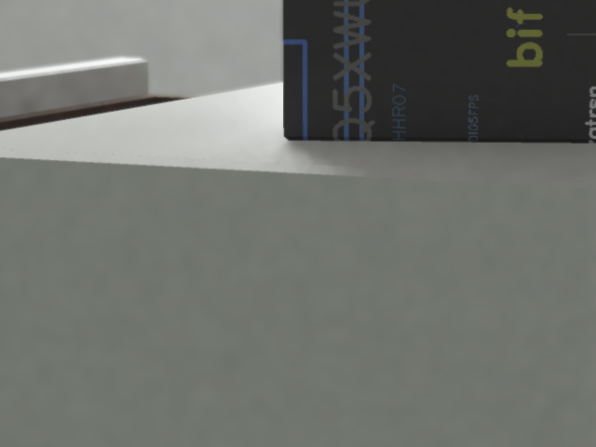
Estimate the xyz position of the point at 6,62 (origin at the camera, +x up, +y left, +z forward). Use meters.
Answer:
(0.256, 0.464, 3.279)

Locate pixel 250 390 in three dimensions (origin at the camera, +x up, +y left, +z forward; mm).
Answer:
(-25, 7, 311)

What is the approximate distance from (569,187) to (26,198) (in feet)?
0.29

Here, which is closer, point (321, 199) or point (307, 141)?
point (321, 199)

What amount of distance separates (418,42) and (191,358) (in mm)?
70

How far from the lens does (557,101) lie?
1.127 ft

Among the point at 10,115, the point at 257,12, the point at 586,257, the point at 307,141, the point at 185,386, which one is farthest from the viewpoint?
the point at 257,12

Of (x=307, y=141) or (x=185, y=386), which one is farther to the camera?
(x=307, y=141)

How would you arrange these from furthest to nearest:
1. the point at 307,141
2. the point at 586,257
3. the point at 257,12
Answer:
the point at 257,12 → the point at 307,141 → the point at 586,257

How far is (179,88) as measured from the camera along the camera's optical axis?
322.8cm

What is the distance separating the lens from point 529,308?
0.29 metres

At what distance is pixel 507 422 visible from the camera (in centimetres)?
29.4

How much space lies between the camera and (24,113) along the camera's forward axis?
668mm

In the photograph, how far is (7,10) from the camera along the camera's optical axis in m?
3.27

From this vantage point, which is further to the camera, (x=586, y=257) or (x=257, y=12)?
(x=257, y=12)

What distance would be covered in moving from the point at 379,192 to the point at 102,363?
0.06m

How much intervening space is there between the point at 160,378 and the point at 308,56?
6.5 cm

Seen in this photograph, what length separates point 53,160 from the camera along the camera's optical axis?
1.051ft

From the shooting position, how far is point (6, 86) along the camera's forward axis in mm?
658

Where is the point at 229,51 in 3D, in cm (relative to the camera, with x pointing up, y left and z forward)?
(26.8, 10.7, 320.3)

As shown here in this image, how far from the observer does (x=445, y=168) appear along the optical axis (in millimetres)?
312

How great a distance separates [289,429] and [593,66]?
83 millimetres

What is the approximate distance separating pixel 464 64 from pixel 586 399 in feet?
0.25
